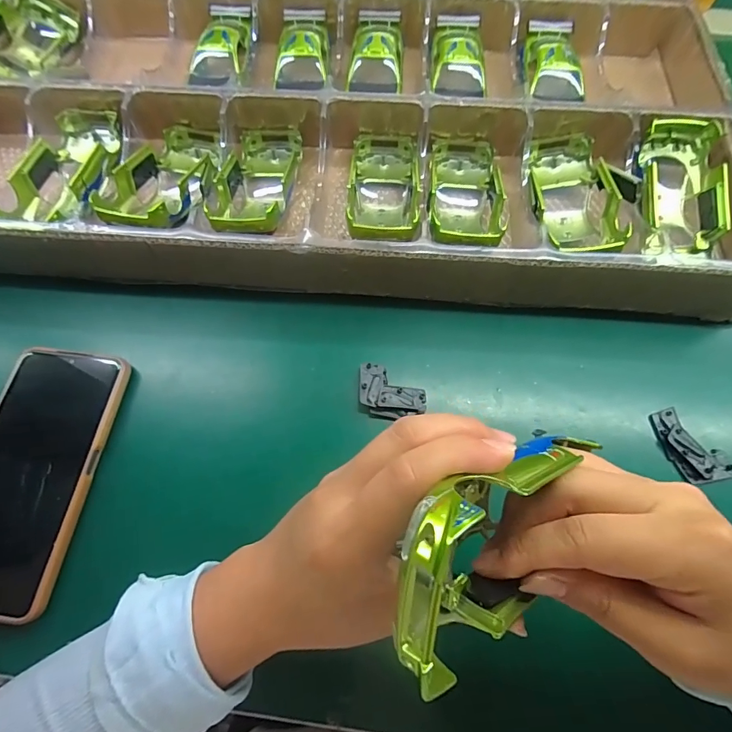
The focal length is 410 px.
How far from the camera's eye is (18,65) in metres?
0.388

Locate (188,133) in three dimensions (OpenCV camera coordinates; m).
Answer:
(-0.155, -0.203, 0.358)

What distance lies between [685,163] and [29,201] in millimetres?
517

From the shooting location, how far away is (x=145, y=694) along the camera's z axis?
0.163 meters

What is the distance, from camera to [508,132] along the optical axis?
0.342m

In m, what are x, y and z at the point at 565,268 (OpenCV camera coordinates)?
(0.132, -0.064, 0.275)

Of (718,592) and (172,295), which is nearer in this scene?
(718,592)

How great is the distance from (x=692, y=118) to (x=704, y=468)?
0.263 m

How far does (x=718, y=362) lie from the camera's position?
31.5 cm

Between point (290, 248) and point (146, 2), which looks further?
point (146, 2)

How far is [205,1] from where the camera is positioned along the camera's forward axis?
39.3cm

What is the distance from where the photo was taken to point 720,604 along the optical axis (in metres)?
0.127

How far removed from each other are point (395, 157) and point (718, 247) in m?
0.269

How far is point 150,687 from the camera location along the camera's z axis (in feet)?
0.537

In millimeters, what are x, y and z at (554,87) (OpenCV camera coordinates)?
(177, -261, 395)

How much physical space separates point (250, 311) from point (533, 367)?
0.710 feet

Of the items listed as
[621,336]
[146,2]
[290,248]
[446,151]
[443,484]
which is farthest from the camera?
[146,2]

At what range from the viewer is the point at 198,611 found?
174 millimetres

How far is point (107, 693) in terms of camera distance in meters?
0.166

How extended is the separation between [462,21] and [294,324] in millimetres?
332

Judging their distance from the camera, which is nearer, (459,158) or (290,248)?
(290,248)

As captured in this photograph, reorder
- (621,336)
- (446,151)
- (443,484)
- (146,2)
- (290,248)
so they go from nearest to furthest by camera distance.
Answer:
(443,484) < (290,248) < (621,336) < (446,151) < (146,2)

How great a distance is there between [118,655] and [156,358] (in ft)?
0.623
